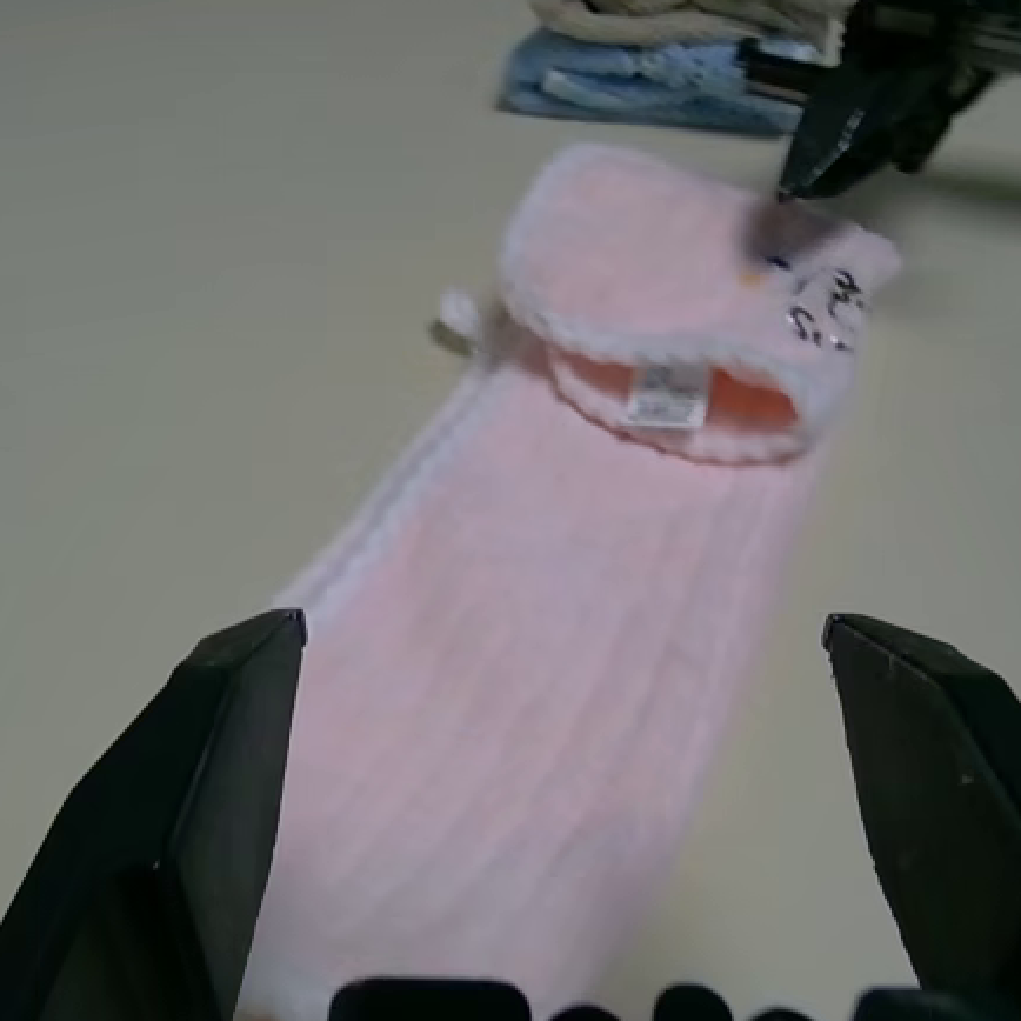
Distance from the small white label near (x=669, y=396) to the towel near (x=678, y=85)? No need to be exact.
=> 282 mm
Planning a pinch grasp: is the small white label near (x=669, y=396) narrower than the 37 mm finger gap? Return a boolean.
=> true
